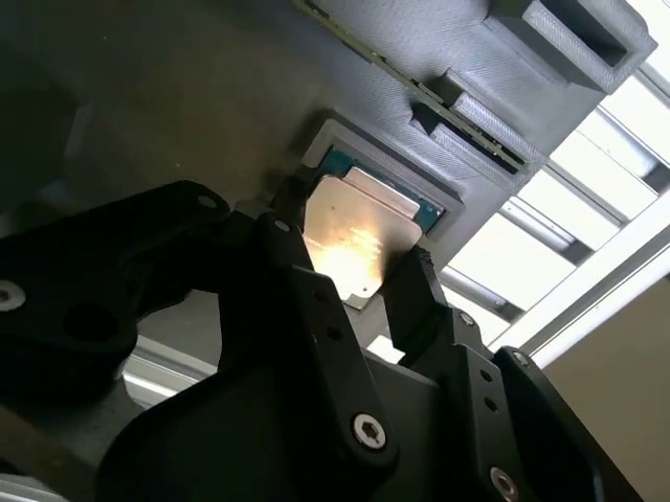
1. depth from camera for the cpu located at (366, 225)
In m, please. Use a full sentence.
The camera sees the cpu located at (366, 225) at a depth of 0.144 meters.
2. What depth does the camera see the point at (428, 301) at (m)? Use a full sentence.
Relative to the camera, the point at (428, 301) sits at a depth of 0.131 meters.
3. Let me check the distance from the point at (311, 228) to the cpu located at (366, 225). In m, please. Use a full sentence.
The 3D distance between the point at (311, 228) and the cpu located at (366, 225) comes to 0.019 meters.
